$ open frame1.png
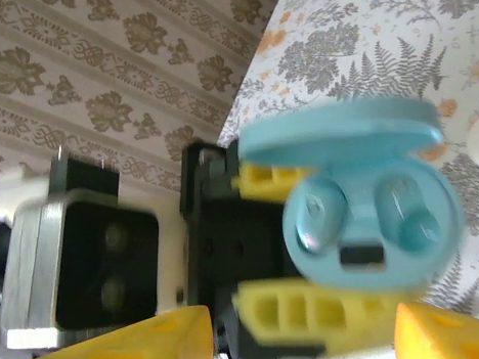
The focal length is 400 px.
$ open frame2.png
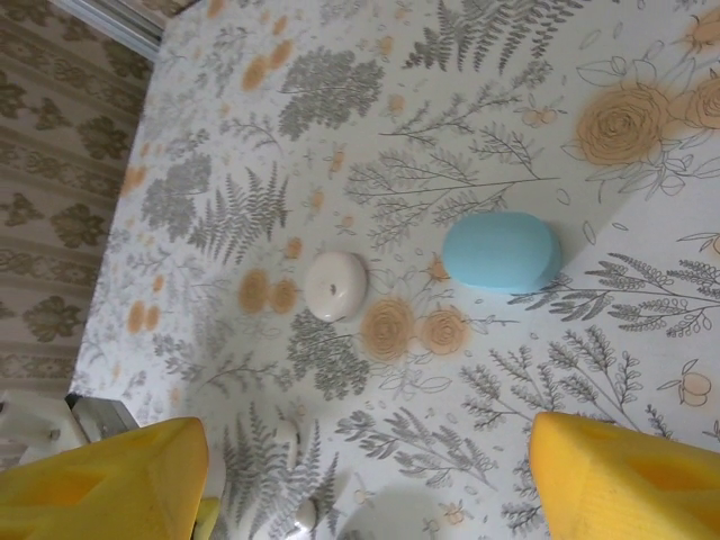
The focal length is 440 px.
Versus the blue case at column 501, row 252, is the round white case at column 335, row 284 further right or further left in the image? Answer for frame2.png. Left
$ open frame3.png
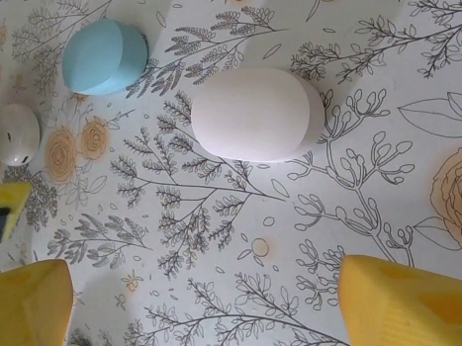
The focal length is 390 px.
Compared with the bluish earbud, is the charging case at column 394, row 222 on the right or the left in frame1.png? Right
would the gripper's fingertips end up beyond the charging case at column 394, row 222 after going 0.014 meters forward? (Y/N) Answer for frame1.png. N
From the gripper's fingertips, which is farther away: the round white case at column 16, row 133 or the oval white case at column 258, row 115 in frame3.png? The round white case
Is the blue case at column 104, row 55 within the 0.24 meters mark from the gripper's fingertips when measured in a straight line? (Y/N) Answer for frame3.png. Y
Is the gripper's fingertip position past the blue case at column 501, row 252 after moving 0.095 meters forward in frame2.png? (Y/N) N
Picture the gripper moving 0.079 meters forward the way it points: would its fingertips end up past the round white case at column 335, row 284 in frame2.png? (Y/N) N
